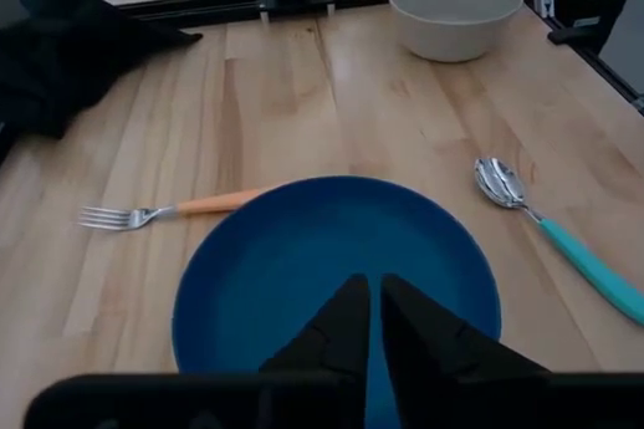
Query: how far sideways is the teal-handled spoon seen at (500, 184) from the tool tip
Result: right by 5.2 inches
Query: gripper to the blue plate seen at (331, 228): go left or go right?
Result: left
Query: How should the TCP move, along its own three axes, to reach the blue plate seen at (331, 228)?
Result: left by 0.7 inches; down by 2.2 inches; forward by 8.2 inches
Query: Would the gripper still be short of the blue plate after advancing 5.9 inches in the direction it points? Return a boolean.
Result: true
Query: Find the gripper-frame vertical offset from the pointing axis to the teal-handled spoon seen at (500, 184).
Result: down by 1.2 inches
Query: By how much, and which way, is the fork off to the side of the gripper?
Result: left by 9.3 inches
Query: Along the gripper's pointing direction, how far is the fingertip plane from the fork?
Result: 9.9 inches
